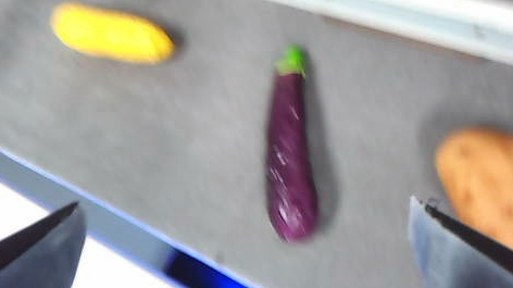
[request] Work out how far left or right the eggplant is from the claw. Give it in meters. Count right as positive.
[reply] +0.030
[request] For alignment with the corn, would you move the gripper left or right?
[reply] left
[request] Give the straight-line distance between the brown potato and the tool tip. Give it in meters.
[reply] 0.239
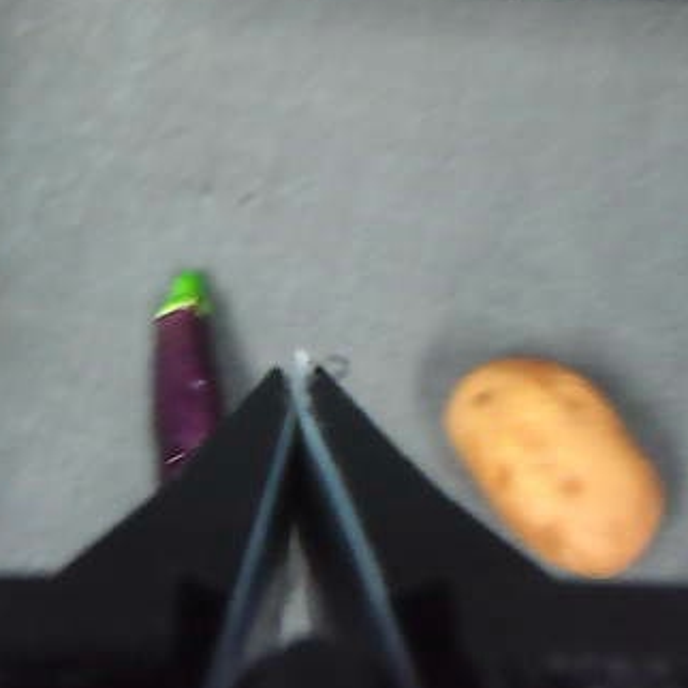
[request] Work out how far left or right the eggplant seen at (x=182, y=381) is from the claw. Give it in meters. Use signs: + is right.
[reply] -0.053
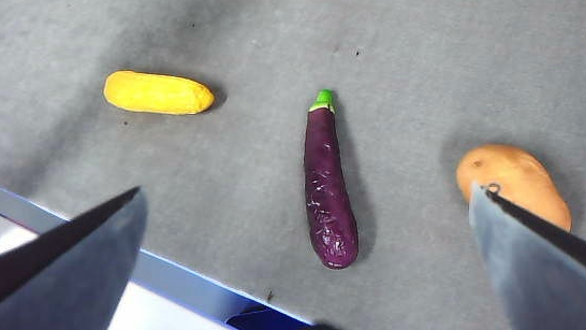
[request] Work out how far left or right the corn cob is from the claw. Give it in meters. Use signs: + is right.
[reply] -0.162
